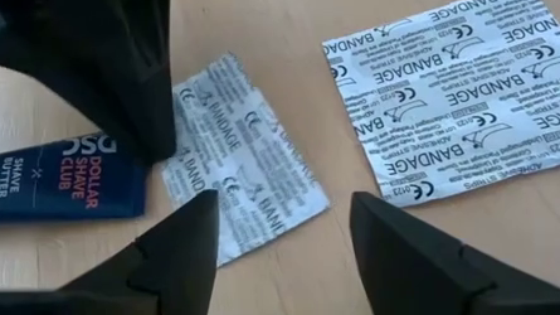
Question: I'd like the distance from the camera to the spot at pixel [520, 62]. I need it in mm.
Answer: roughly 163 millimetres

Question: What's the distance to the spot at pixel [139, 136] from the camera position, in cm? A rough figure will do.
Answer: roughly 16 centimetres

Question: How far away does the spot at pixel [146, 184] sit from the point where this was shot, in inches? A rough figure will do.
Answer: roughly 7 inches

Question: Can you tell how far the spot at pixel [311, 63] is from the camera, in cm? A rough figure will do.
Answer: roughly 18 centimetres

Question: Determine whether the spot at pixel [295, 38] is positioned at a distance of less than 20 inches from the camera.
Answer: yes

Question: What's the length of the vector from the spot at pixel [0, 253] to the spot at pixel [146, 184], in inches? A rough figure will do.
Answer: roughly 3 inches

